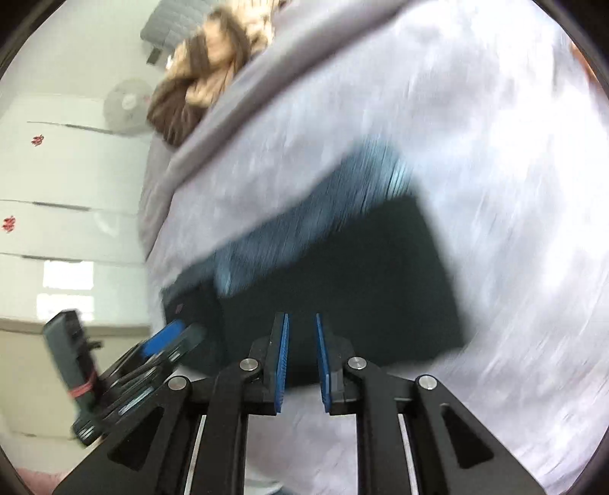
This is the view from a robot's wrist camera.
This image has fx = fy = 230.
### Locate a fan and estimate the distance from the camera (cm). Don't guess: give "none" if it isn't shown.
(126, 107), 112.5 cm

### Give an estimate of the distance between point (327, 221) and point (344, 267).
5.0 cm

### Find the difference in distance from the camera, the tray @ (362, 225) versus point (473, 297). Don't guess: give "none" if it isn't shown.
none

